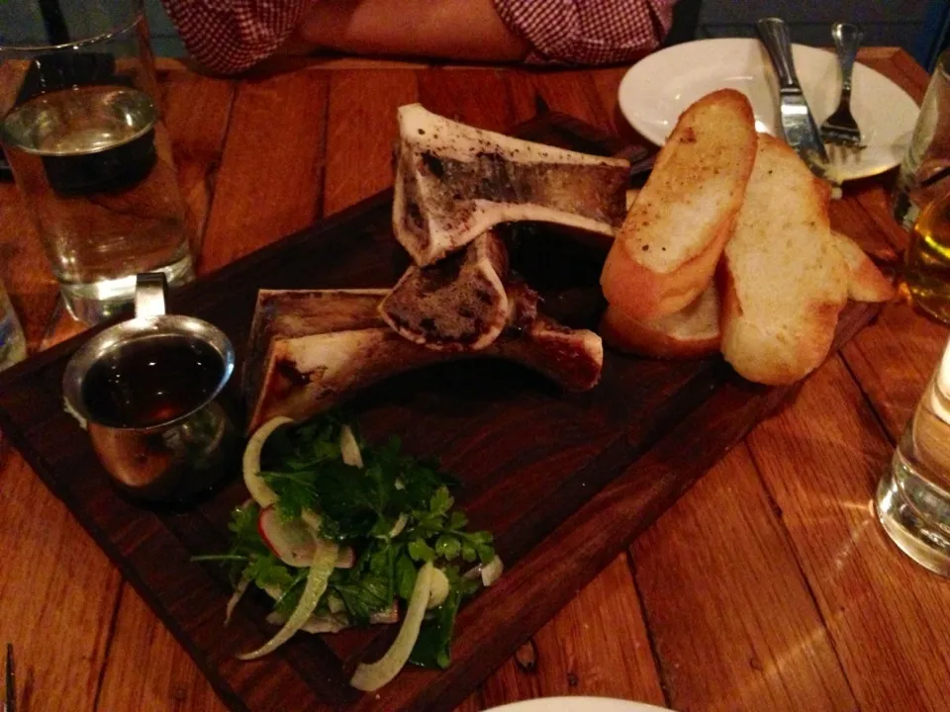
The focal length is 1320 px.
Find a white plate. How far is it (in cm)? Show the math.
Location: (758, 83)
Edges: (627, 74), (915, 119)
Span in the image = √((915 − 627)² + (119 − 74)²) = 291 px
True span ≈ 16.7 cm
Depth = focal length × true span ÷ span in the image = 1320 × 16.7 ÷ 291 = 75.8 cm
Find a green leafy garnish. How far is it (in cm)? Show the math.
Location: (360, 530)
Edges: (262, 477), (479, 586)
Span in the image = √((479 − 262)² + (586 − 477)²) = 243 px
True span ≈ 8.6 cm
Depth = focal length × true span ÷ span in the image = 1320 × 8.6 ÷ 243 = 46.7 cm
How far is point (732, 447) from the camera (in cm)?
54.6
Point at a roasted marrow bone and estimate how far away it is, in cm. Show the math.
Location: (388, 355)
Edges: (248, 364), (602, 346)
Span in the image = √((602 − 248)² + (364 − 346)²) = 354 px
True span ≈ 13.9 cm
Depth = focal length × true span ÷ span in the image = 1320 × 13.9 ÷ 354 = 51.8 cm
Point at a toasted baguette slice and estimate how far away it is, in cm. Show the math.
Location: (782, 273)
Edges: (776, 384), (786, 144)
Span in the image = √((786 − 776)² + (384 − 144)²) = 240 px
True span ≈ 10.1 cm
Depth = focal length × true span ÷ span in the image = 1320 × 10.1 ÷ 240 = 55.5 cm
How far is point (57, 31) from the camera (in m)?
0.587
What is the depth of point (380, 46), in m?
0.816
